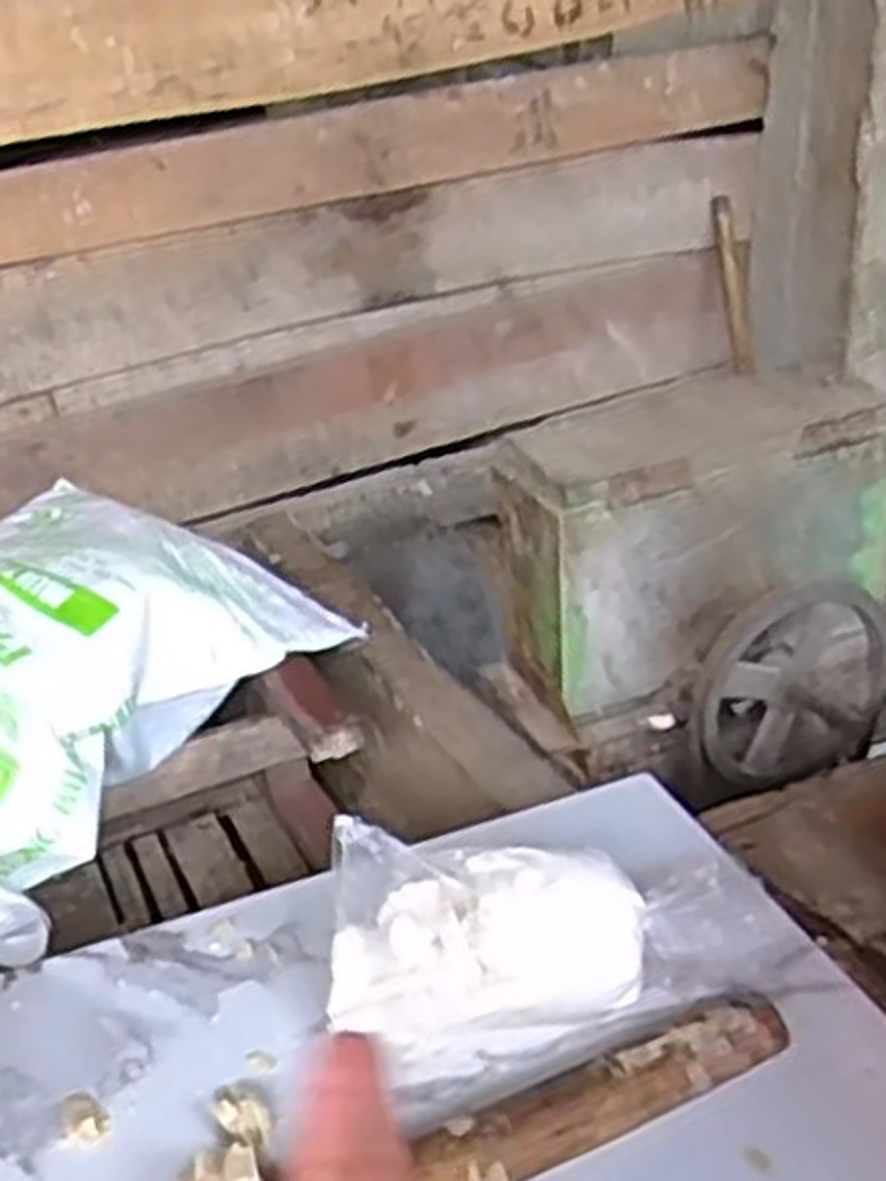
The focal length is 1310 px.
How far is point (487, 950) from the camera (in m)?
0.644
